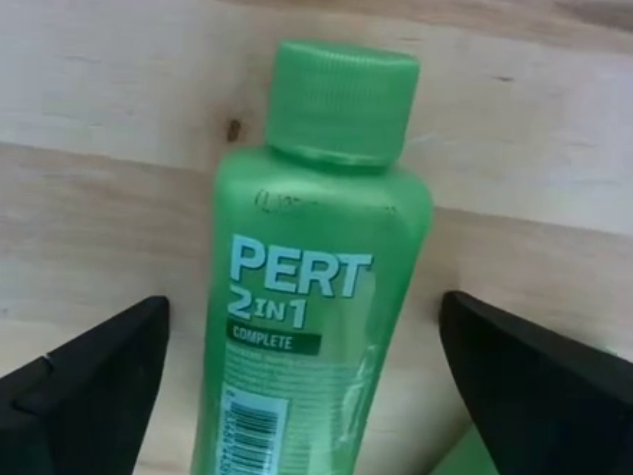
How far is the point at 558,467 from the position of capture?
7.5cm

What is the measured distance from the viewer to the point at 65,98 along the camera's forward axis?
0.084 meters

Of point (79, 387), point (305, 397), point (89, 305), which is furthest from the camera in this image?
point (89, 305)

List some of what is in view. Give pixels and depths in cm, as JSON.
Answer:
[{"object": "green bottle", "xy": [302, 285], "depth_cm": 7.4}]

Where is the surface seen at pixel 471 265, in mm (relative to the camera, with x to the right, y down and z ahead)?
(34, 6, 108)

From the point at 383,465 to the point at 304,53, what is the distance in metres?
0.117

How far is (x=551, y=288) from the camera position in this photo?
0.112m

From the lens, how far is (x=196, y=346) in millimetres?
112

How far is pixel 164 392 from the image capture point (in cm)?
11.9

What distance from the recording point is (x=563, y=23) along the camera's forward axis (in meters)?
0.086

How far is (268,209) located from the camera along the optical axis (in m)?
0.070

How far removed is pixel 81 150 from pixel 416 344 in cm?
8.7

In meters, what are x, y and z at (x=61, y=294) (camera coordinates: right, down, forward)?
(-0.059, 0.013, 0.103)

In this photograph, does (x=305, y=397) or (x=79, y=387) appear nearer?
(x=79, y=387)

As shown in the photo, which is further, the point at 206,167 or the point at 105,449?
the point at 206,167

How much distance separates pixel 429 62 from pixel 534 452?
69mm

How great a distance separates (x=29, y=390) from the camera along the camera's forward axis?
60 mm

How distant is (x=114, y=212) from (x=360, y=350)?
2.24 inches
